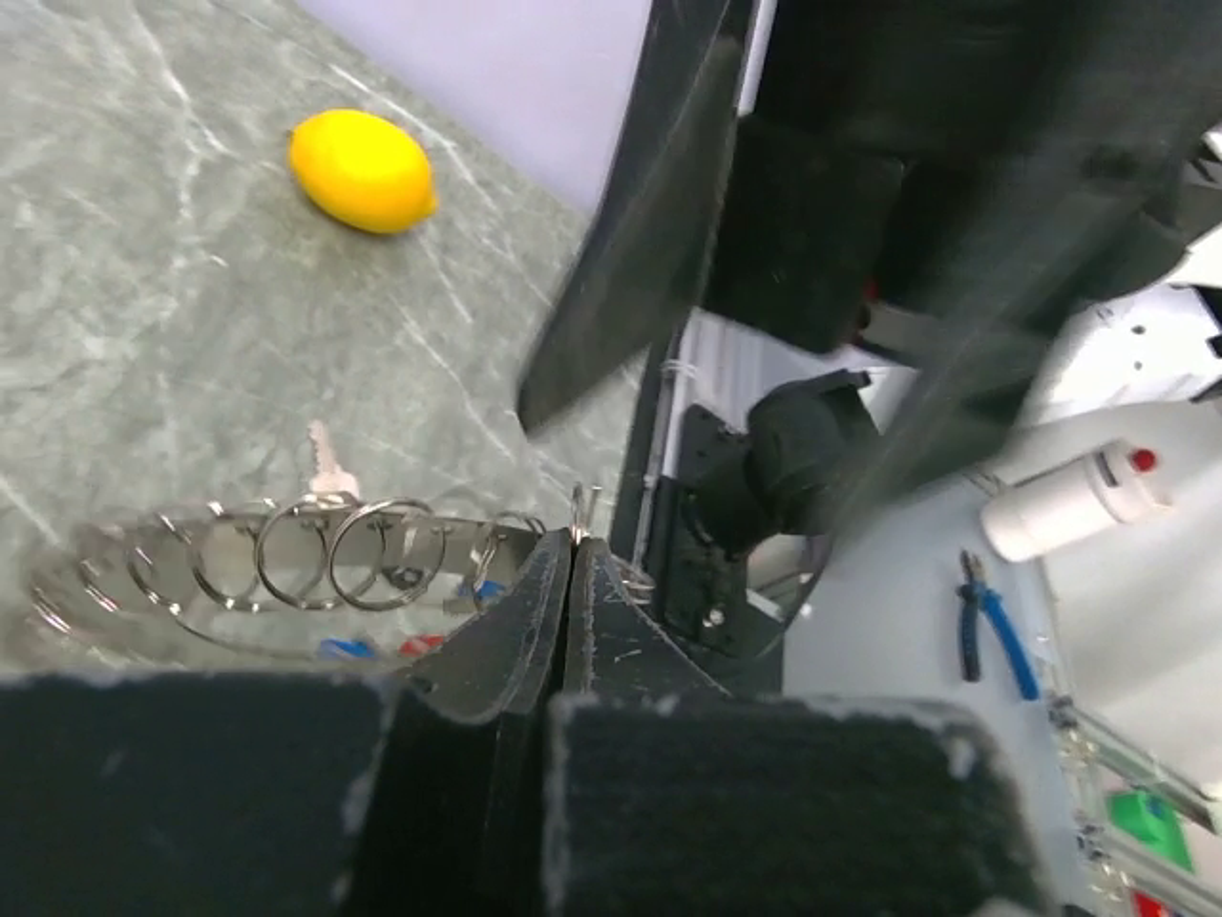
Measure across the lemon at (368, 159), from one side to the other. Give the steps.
Actual size ≈ 6.6 cm
Edges: (340, 218), (387, 122)
Size in pixels = √((387 − 340)² + (218 − 122)²) = 107 px
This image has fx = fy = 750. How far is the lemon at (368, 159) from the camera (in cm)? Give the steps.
Distance from the camera = focal length × actual size / size in pixels = 750 × 6.6 / 107 = 46.3 cm
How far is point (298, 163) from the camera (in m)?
0.44
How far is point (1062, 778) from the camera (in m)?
0.69
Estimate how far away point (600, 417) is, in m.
0.54
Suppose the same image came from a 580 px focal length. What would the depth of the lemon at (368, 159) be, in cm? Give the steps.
Distance from the camera = focal length × actual size / size in pixels = 580 × 6.6 / 107 = 35.8 cm
